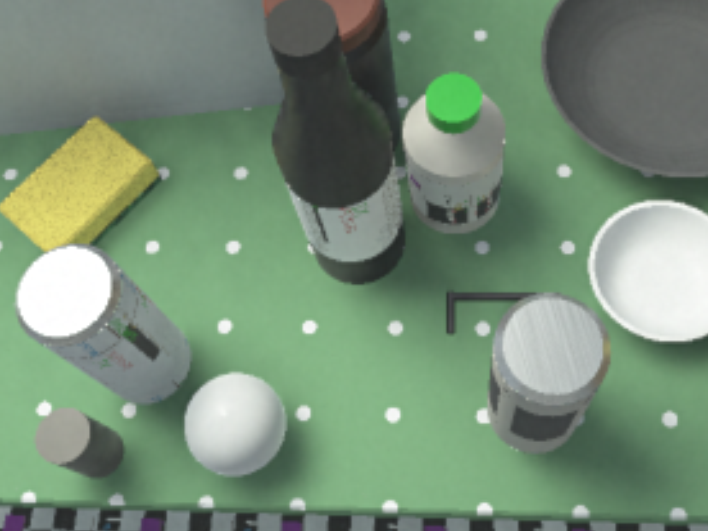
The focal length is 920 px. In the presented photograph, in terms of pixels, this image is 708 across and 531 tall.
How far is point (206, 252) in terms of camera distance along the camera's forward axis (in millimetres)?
597

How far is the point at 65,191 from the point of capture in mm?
594

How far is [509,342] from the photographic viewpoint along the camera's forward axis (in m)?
0.42

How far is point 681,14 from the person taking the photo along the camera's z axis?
61.3cm

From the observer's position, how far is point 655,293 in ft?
1.81

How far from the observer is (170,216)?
0.61 metres

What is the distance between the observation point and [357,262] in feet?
1.78

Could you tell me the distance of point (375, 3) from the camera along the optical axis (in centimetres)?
47.2

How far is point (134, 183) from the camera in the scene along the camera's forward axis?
59.7cm

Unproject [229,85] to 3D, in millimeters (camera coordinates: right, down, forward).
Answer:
(-82, -119, 607)

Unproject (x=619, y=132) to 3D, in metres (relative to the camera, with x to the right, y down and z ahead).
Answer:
(0.173, -0.087, 0.590)
